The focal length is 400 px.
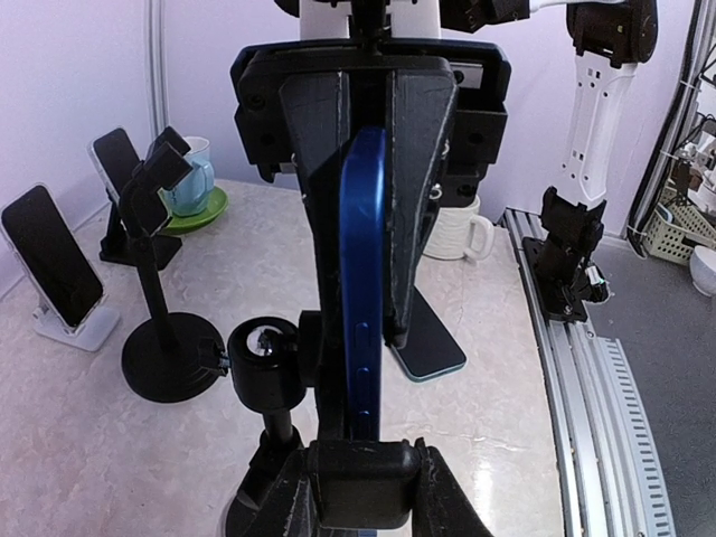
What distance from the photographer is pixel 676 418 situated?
1.147ft

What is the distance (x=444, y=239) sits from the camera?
551 mm

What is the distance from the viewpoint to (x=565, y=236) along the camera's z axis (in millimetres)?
487

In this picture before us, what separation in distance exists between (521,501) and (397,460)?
0.298 meters

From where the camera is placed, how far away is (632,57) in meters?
0.296

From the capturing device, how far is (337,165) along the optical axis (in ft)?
0.321

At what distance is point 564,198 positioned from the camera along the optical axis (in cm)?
46.5

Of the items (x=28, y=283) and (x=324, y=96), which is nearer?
(x=324, y=96)

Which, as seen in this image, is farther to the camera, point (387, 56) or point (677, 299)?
point (677, 299)

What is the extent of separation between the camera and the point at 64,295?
1.082 feet

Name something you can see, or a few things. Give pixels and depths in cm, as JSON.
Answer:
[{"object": "phone", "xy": [56, 269], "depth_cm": 32.4}]

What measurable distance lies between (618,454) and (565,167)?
0.346 meters

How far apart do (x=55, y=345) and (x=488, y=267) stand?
588mm

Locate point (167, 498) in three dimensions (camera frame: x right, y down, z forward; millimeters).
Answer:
(-156, 186, 257)

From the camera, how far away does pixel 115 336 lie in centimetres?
38.3

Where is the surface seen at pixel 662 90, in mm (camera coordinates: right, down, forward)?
(565, -333, 529)

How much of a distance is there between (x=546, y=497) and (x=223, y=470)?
28.5cm

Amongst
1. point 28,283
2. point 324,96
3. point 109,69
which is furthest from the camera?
point 109,69
